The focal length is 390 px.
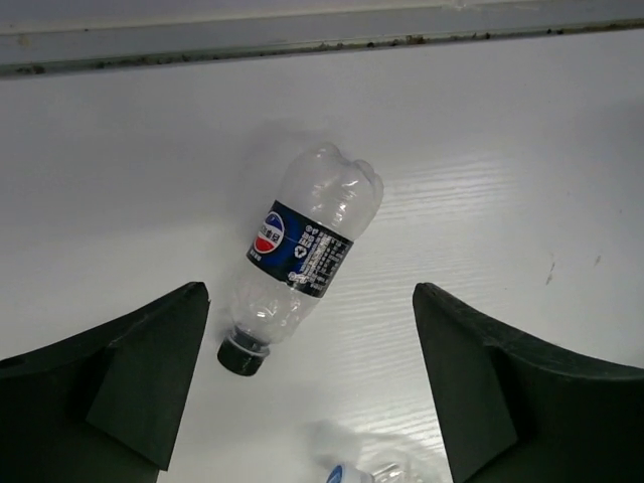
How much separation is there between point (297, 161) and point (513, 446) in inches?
8.19

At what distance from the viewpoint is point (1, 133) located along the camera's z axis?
0.864ft

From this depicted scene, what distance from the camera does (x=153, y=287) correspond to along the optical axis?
272 mm

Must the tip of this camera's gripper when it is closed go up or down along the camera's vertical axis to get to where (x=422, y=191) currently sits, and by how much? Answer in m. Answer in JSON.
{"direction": "up", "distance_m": 0.058}

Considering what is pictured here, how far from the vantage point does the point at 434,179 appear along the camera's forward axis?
298mm

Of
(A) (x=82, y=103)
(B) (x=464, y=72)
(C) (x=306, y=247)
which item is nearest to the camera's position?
(C) (x=306, y=247)

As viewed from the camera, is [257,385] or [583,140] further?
[583,140]

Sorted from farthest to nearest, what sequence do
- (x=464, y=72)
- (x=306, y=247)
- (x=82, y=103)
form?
(x=464, y=72) → (x=82, y=103) → (x=306, y=247)

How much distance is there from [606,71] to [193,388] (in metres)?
0.403

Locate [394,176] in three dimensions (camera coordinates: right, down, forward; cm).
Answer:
(5.2, -5.3, 29.4)

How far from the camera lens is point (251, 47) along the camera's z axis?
0.947ft

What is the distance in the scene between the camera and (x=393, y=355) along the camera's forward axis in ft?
0.956

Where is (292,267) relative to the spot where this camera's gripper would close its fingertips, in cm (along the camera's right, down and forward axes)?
(-1.3, -0.4, 8.3)

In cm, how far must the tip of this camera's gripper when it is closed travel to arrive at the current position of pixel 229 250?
14.4

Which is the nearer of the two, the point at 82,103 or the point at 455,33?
the point at 82,103

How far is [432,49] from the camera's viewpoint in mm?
301

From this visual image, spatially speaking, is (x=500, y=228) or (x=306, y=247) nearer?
(x=306, y=247)

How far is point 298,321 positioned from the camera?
0.256m

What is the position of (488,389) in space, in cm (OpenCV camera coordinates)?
(3.5, 3.0, 8.3)

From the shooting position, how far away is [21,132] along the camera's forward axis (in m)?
0.265

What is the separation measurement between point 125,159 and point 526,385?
282mm

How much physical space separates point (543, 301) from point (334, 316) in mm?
166

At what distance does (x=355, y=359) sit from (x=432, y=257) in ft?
0.312

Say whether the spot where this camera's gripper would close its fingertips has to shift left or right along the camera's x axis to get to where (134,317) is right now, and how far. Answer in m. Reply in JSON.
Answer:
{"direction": "left", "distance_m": 0.046}

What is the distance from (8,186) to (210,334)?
169 mm

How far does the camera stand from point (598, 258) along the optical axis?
312 millimetres

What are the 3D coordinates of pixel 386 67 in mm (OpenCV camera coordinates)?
(47, -135, 296)
